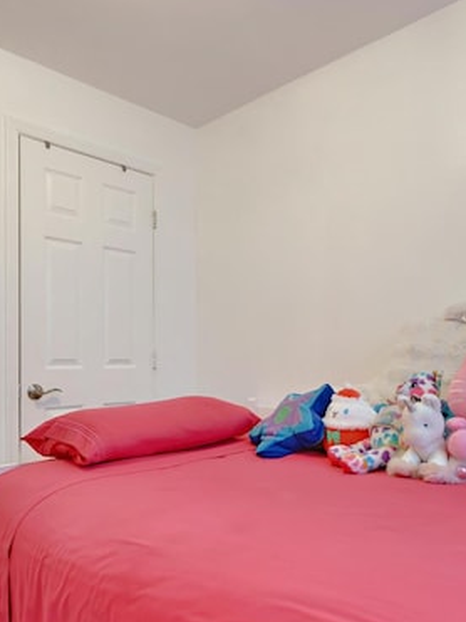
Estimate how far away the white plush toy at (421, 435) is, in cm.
137.5
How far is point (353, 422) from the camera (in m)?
1.631
